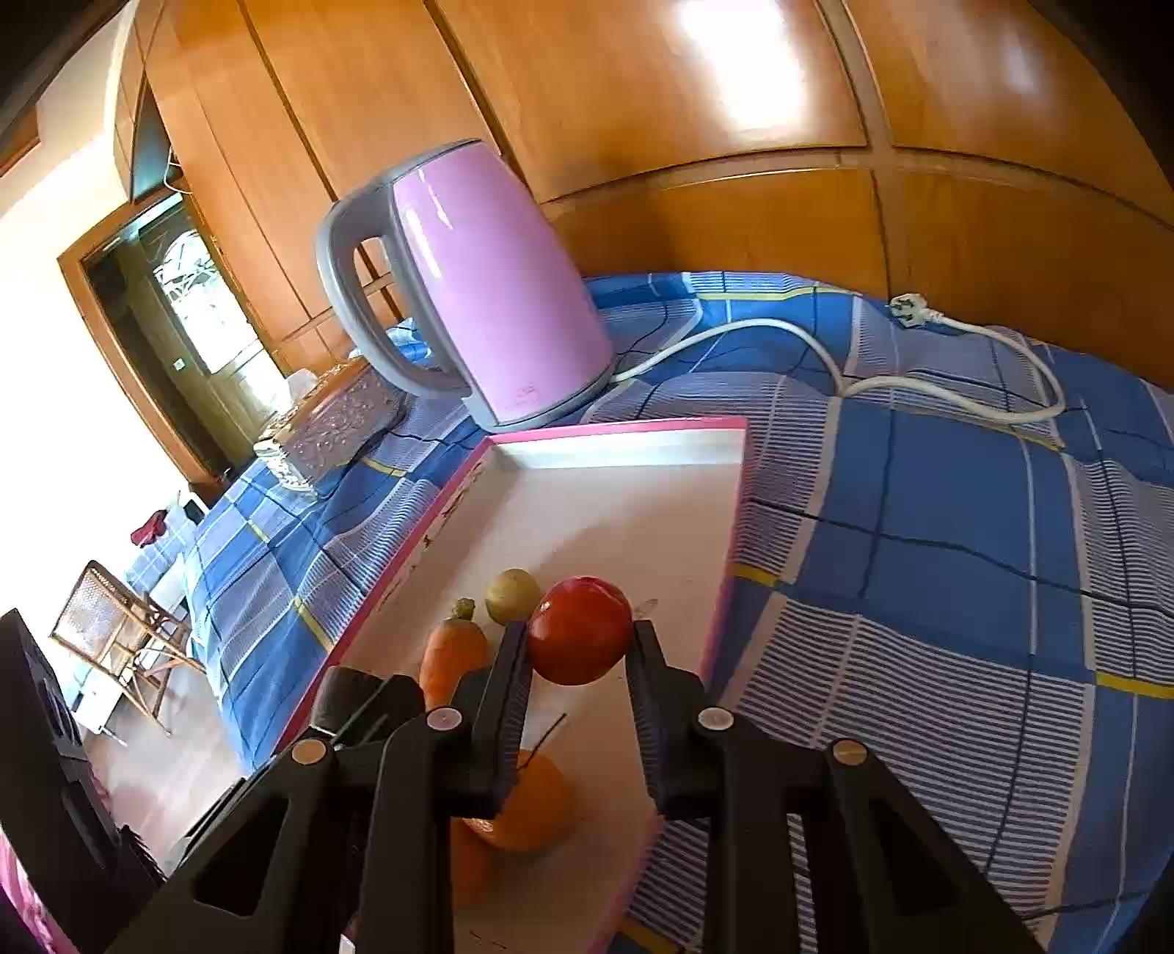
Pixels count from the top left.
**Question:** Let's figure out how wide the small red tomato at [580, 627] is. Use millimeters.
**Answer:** approx. 26 millimeters

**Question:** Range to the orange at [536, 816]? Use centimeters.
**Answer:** approx. 12.5 centimeters

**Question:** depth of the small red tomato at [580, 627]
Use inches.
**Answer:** approx. 4.1 inches

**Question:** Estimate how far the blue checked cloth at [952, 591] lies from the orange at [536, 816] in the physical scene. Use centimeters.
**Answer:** approx. 19.7 centimeters

